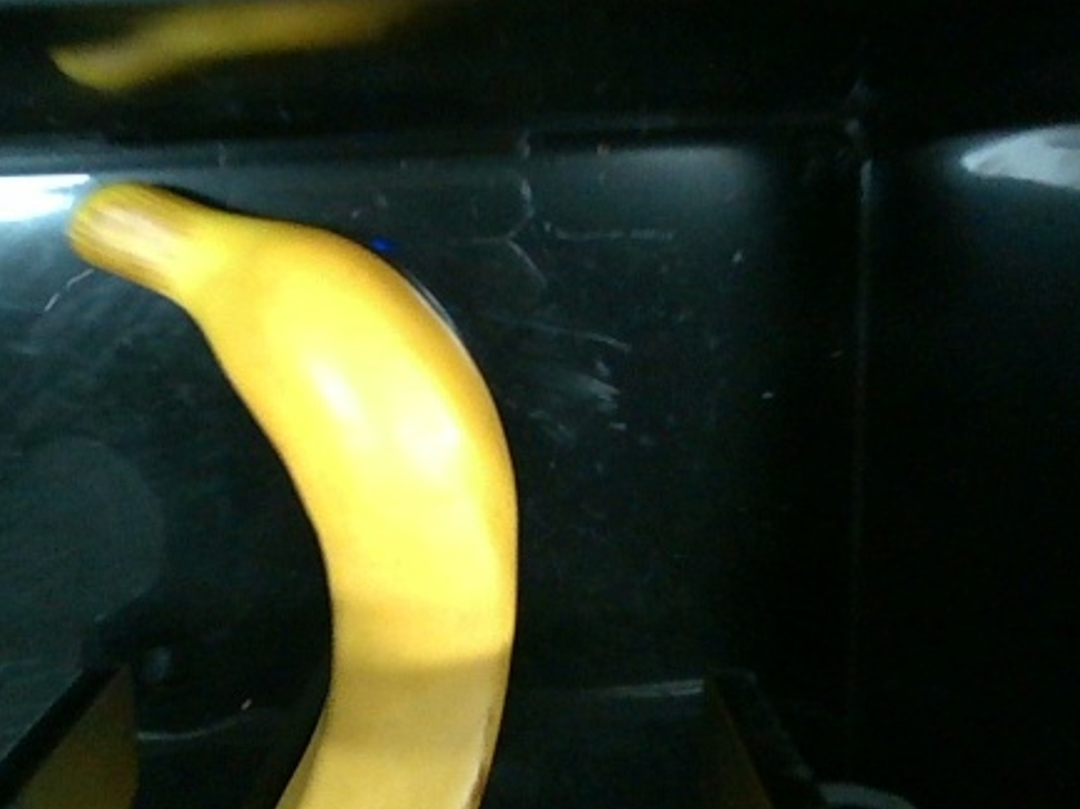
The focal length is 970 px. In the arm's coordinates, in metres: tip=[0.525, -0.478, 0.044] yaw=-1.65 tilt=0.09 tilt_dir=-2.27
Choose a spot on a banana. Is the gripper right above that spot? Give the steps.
Banana: pixel (347, 367)
Going straight down, the gripper lands at: (417, 722)
Error right in the image ≈ -0.010 m
Error up in the image ≈ 0.060 m
Image right, in the arm's axes = (cos(yaw), sin(yaw)) = (cos(-1.65), sin(-1.65)) = (-0.079, -0.997)
Image up, in the arm's axes = (-sin(yaw), cos(yaw)) = (0.997, -0.079)
Move = error right × image right + error up × image up = -0.010 × (-0.079, -0.997) + 0.060 × (0.997, -0.079) = (0.061, 0.005) m
Target = tip + move = (0.525, -0.478) + (0.061, 0.005) = (0.586, -0.473) m
Length of the move = √(0.061² + 0.005²) = 0.061 m
Lined up (within 0.02 m)? 0.061 ≥ 0.02, so no
